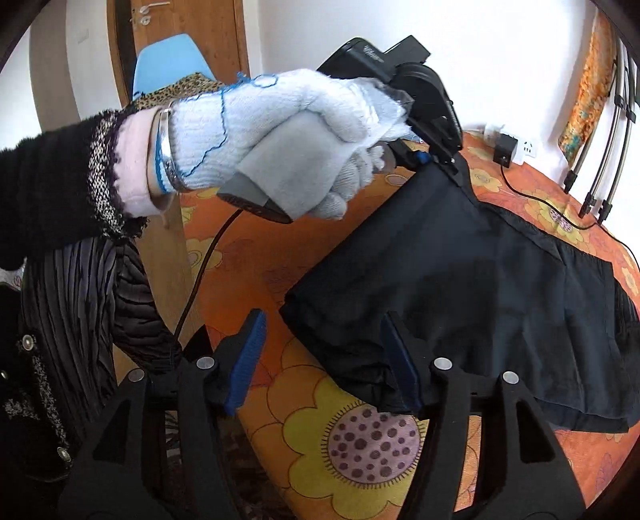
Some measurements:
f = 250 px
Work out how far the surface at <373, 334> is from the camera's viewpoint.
About 142mm.
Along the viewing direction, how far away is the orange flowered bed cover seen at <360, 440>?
About 111mm.
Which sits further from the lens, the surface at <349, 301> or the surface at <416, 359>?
The surface at <349, 301>.
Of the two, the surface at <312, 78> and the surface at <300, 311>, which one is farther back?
The surface at <300, 311>.
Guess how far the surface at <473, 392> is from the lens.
About 61mm.
